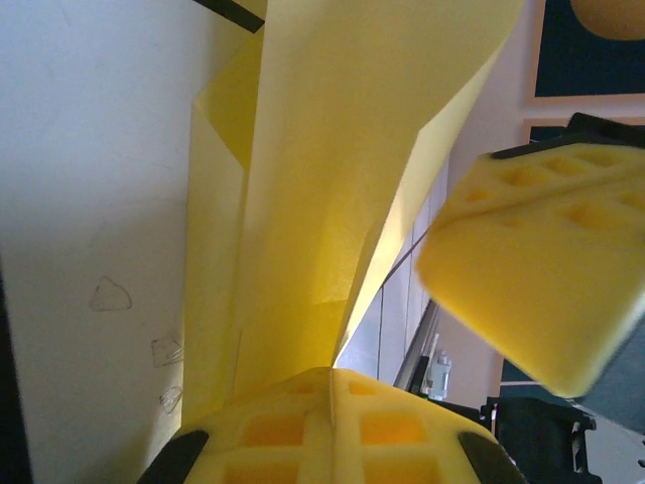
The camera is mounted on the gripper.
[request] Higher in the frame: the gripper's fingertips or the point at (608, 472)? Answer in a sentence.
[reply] The gripper's fingertips are higher in the frame.
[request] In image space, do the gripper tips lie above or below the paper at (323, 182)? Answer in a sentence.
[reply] The gripper tips appear below the paper at (323, 182) in the shot.
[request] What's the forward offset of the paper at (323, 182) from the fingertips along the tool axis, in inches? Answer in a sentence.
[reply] The fingertips would come level with the paper at (323, 182) after a forward move of 0.5 in.
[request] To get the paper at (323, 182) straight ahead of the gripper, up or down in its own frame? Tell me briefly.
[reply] The gripper should go up.
